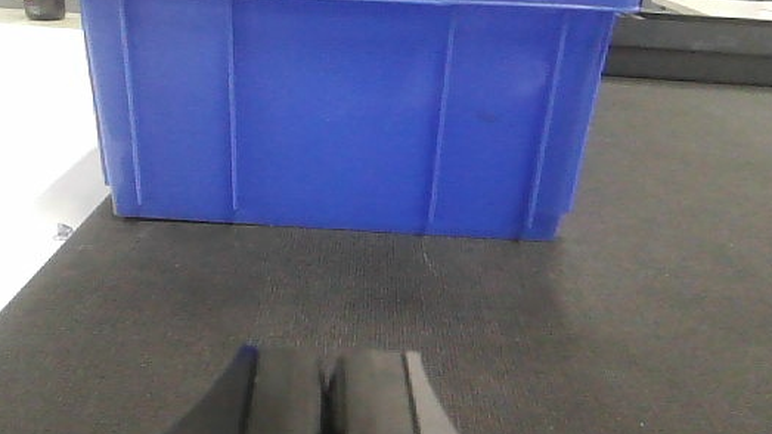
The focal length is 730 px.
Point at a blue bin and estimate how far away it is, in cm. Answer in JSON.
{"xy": [344, 86], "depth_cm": 46.6}
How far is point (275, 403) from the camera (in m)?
0.101
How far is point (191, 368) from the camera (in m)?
0.358
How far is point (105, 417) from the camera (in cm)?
32.4
